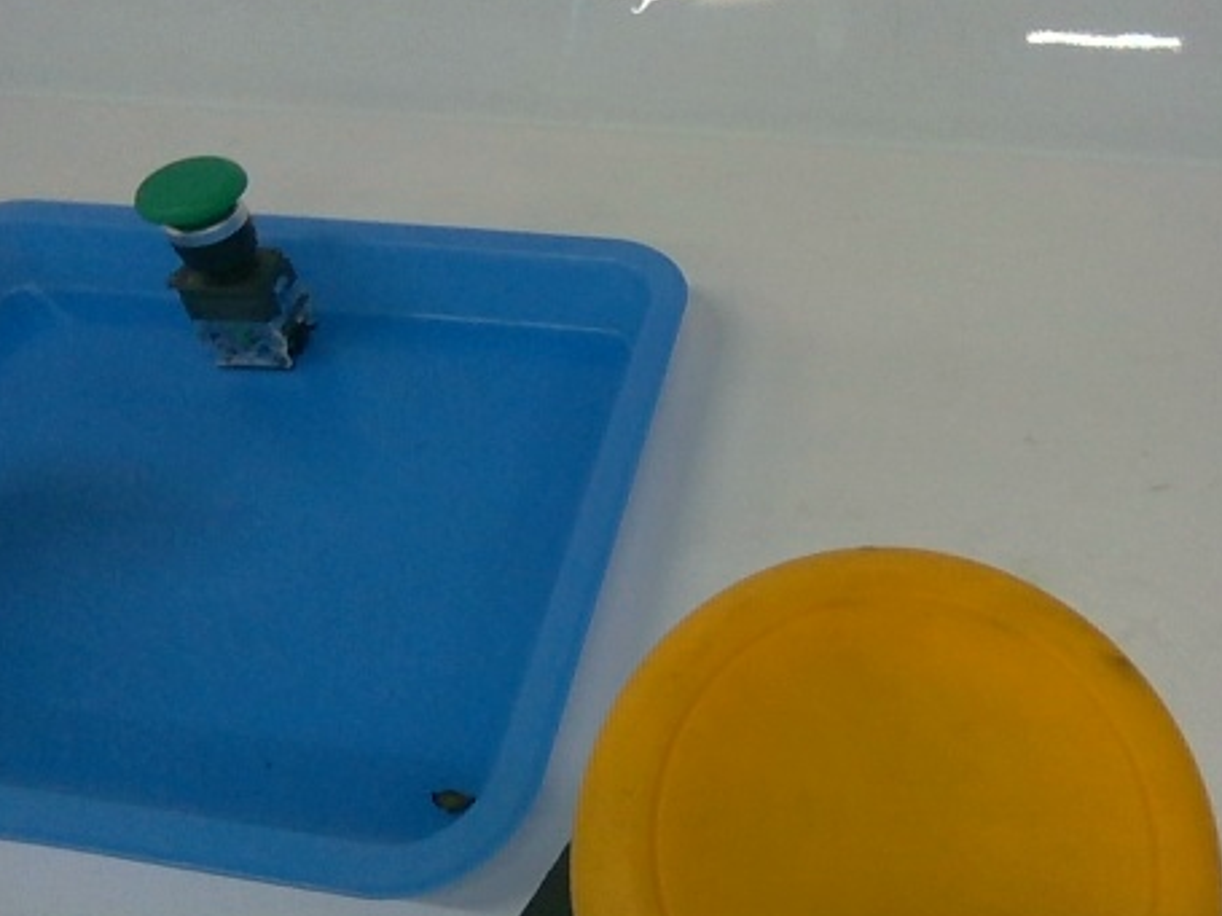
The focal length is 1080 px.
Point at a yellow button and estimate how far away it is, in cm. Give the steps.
Position in the image: (901, 844)
Edge pixels: (573, 838), (1217, 838)
Span in the image = 1217 − 573 = 644 px
Physical span ≈ 3.9 cm
Distance = focal length × physical span / span in the image = 1080 × 3.9 / 644 = 6.5 cm
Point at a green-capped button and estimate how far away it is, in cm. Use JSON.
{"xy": [194, 192], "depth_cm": 37.1}
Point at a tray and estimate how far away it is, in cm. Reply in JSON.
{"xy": [269, 619], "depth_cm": 34.6}
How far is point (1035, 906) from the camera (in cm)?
6.2
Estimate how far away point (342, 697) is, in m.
0.326
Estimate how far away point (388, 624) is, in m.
0.342
